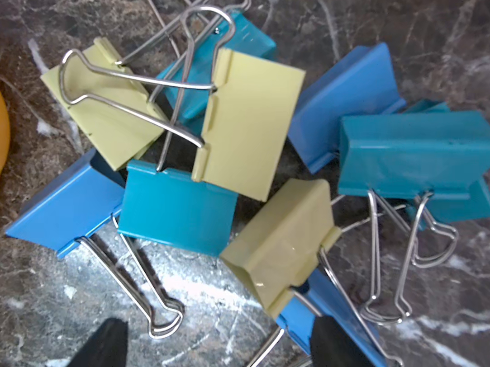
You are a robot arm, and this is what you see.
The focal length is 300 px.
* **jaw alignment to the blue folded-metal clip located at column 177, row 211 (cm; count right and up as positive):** (-1.8, 0.9)
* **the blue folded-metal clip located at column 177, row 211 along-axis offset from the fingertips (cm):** 5.0
